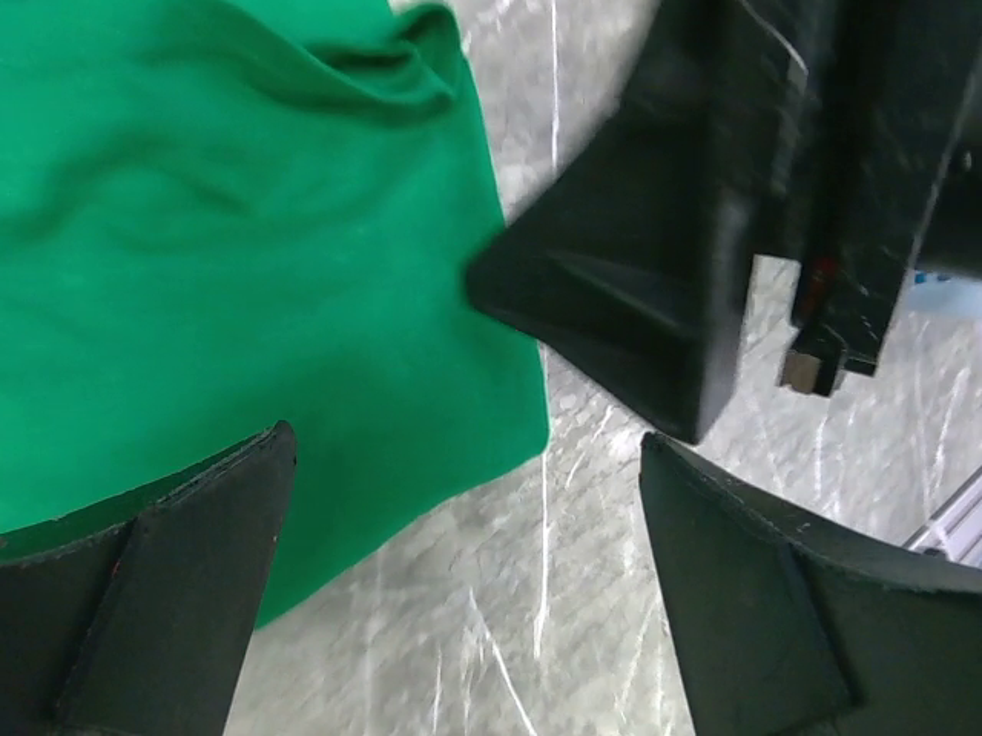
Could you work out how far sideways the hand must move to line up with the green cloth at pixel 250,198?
7.3 cm left
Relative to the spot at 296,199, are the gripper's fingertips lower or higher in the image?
lower
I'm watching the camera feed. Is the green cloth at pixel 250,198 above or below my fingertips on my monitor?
above
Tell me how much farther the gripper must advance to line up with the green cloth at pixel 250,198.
8.6 cm
